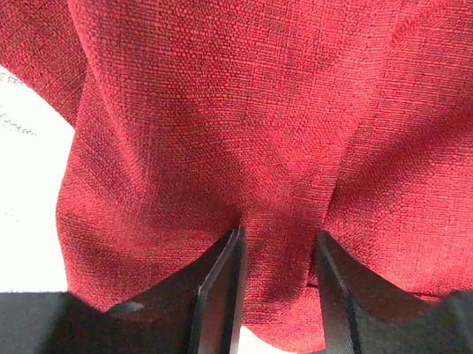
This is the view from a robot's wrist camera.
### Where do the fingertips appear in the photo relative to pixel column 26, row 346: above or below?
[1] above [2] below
[1]

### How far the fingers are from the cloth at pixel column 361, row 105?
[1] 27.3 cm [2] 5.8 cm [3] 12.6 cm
[2]

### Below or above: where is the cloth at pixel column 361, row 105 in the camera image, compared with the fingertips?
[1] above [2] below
[1]

